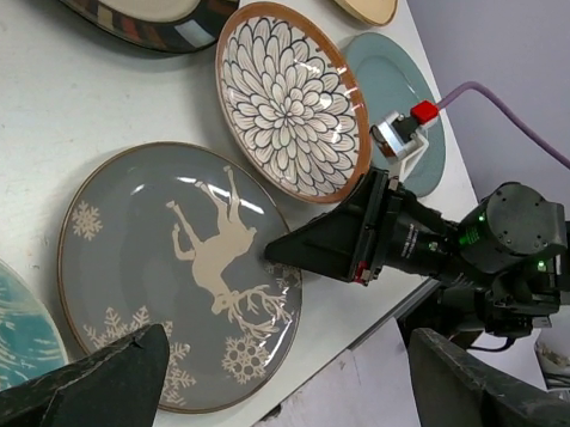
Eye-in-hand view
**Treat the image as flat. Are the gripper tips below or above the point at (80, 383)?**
above

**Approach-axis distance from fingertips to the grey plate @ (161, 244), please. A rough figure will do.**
~7 inches

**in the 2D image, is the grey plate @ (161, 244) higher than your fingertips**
yes

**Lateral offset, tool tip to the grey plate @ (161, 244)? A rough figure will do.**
4 inches left

